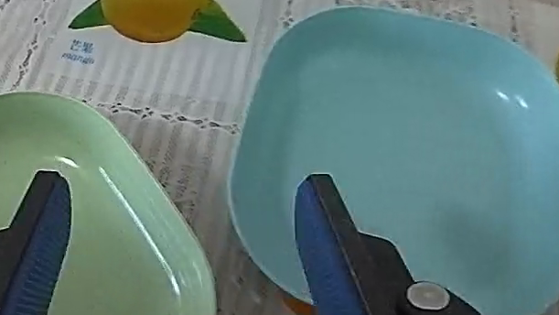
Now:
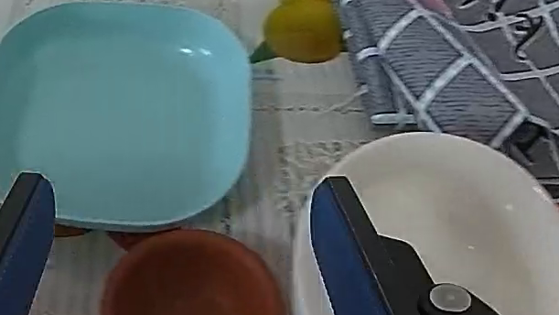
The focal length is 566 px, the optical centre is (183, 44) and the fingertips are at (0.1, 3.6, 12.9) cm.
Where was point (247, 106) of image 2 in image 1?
out of view
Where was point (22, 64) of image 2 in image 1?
[288, 82]
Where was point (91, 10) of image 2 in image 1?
[386, 22]
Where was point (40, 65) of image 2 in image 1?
[309, 85]
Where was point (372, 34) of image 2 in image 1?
out of view
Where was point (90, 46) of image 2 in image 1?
[378, 69]
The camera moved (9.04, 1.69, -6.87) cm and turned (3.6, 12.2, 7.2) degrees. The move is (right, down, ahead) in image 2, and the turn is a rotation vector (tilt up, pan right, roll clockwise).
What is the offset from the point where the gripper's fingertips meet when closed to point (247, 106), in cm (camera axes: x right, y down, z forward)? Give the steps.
Same point in image 1: out of view, so can't triangulate
Estimated depth: about 27.8 cm
Right of the camera = (x - centre x) * depth / focal length = (247 - 183) * 27.8 / 566 = 3.1 cm
Down from the camera = (y - centre y) * depth / focal length = (106 - 44) * 27.8 / 566 = 3.0 cm
Offset = (right, down, depth) - fingertips = (3.1, 3.0, 27.8) - (0.1, 3.6, 12.9) = (3.0, -0.6, 14.9) cm
Would closing now pinch that exact spot? no
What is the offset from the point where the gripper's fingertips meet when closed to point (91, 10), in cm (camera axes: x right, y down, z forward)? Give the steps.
Same point in image 1: (386, 22)
Lens distortion: small
Without the rotation = (386, 22) rotated by (-3.6, -12.2, -7.2) degrees = (256, 41)
Parallax in x = 256 - 91 = 165 px
Pixels from centre = 256 - 183 = 73 px
Depth = (focal length * move right - pixels from centre * move ahead) / parallax = (566 * 9.04 - 73 * (-6.87)) / 165 = (5116.64 - (-501.51)) / 165 = 5618.15 / 165 = 34.0 cm
Right of the camera = (x - centre x) * depth / focal length = (91 - 183) * 34.0 / 566 = -5.5 cm
Down from the camera = (y - centre y) * depth / focal length = (10 - 44) * 34.0 / 566 = -2.0 cm
Offset = (right, down, depth) - fingertips = (-5.5, -2.0, 34.0) - (0.1, 3.6, 12.9) = (-5.6, -5.6, 21.1) cm
Would closing now pinch that exact spot? no
